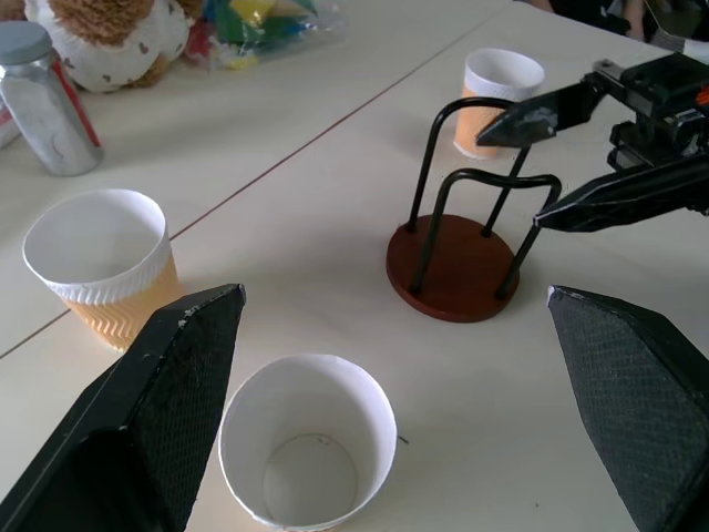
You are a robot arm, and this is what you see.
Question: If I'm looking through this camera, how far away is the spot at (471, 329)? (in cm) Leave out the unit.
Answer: 31.6

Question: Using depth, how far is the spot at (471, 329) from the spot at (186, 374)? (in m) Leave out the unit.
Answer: 0.271

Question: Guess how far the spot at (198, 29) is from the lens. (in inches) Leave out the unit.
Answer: 18.7

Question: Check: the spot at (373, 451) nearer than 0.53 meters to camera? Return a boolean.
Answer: True

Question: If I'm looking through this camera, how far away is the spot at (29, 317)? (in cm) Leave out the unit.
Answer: 29.4

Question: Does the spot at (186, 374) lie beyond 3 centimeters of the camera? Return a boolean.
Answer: True

